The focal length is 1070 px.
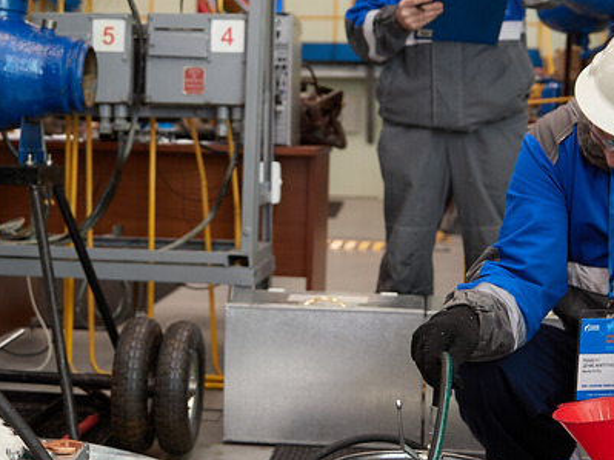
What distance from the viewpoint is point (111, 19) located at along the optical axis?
101 inches

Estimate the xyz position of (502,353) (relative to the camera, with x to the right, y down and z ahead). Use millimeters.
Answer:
(278, 176, 1578)

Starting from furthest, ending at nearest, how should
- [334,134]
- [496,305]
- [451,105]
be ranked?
[334,134], [451,105], [496,305]

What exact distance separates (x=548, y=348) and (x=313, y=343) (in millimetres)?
841

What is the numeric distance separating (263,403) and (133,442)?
369 mm

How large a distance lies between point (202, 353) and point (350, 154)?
10.8m

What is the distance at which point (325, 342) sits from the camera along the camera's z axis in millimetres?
2435

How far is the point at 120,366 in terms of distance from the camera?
2231mm

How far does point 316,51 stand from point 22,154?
9.32 meters

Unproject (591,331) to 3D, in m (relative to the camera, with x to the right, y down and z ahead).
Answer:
(0.37, 0.13, 1.45)

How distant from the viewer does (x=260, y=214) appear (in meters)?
2.95

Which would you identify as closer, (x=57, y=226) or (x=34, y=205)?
(x=34, y=205)

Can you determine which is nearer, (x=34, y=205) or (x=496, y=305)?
(x=496, y=305)

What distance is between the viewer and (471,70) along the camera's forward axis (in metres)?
2.70

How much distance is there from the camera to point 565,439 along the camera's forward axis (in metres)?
1.67

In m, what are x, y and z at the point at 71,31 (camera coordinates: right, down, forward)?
(-0.59, -0.50, 2.63)

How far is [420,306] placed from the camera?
98.4 inches

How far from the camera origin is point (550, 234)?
163cm

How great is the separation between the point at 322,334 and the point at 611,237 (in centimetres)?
96

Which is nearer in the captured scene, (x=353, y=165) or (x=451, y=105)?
(x=451, y=105)

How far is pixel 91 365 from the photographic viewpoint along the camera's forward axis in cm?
293

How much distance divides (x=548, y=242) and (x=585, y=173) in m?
0.12

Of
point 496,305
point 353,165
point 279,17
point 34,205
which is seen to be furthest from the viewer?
point 353,165
